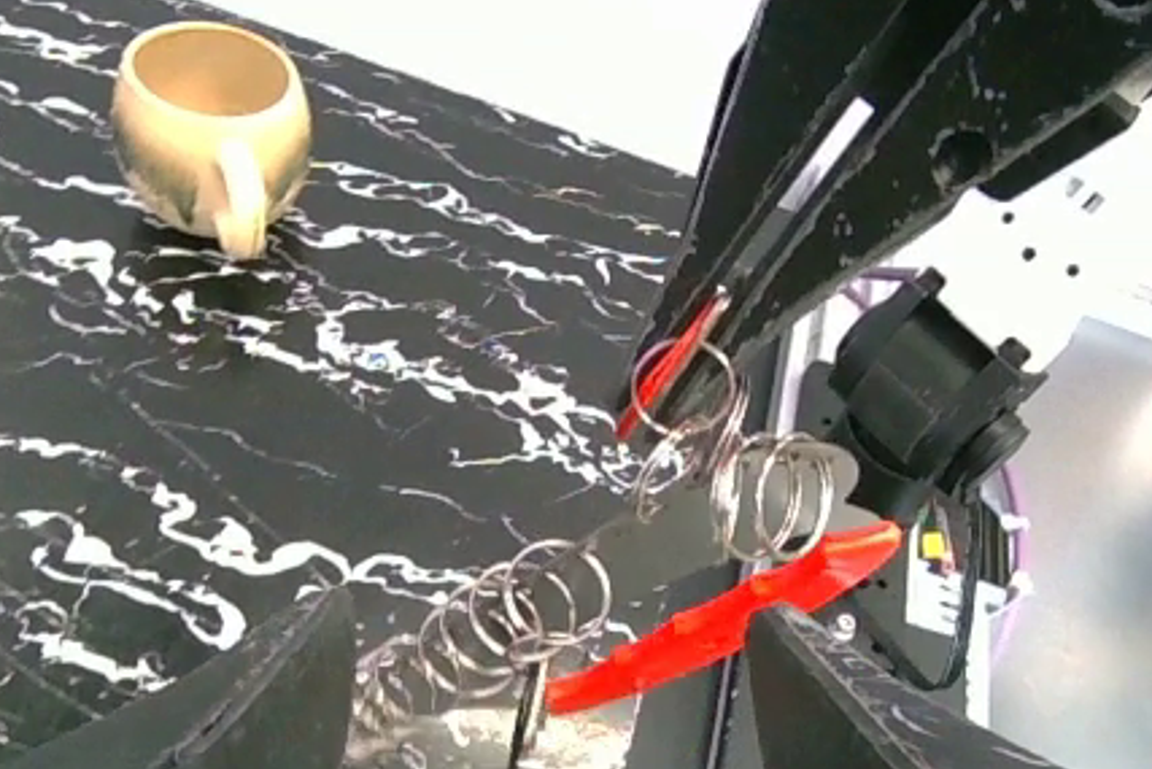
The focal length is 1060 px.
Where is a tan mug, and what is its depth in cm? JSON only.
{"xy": [203, 174], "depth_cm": 52.8}
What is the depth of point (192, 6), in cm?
71.9
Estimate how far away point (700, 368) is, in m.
0.182
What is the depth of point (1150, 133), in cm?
39.2
